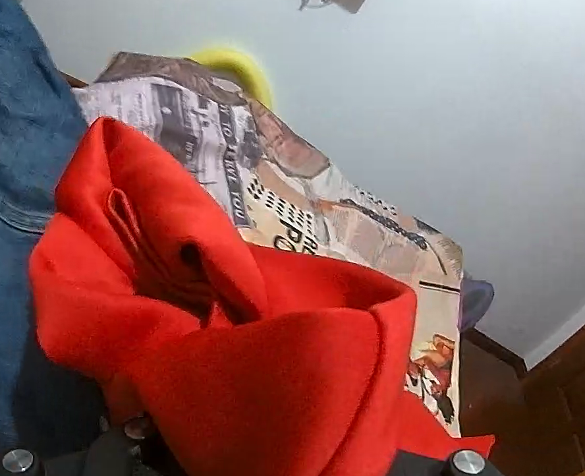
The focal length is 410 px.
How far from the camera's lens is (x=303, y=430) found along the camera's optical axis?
0.196 ft

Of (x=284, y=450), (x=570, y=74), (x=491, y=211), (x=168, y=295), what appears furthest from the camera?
(x=491, y=211)

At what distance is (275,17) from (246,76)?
226 mm

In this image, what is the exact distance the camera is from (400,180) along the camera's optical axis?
4.923 feet

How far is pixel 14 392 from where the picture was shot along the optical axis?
14.1 centimetres

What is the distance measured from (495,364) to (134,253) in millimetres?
2311

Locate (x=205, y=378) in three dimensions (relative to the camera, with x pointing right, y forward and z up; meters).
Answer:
(-0.017, 0.074, -0.027)

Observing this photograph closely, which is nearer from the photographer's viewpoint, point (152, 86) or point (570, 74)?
point (152, 86)

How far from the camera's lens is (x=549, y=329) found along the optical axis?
195.3 centimetres

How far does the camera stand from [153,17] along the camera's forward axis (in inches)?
45.80

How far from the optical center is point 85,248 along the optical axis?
11.3 centimetres

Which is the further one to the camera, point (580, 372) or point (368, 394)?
point (580, 372)

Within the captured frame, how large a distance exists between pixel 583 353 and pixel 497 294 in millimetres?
680

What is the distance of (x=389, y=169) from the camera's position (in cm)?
147.6

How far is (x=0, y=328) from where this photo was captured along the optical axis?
0.152m

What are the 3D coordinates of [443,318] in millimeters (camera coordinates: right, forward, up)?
(285, 711, -147)

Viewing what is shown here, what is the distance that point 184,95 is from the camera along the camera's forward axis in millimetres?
539

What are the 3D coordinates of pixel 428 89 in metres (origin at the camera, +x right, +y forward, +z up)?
(0.482, 1.290, 0.513)

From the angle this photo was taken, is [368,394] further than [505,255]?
No

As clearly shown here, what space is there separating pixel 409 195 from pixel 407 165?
13.2 cm

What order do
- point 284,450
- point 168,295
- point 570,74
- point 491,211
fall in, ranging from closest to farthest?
1. point 284,450
2. point 168,295
3. point 570,74
4. point 491,211

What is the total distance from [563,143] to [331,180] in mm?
1264

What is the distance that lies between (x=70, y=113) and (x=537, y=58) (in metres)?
1.527
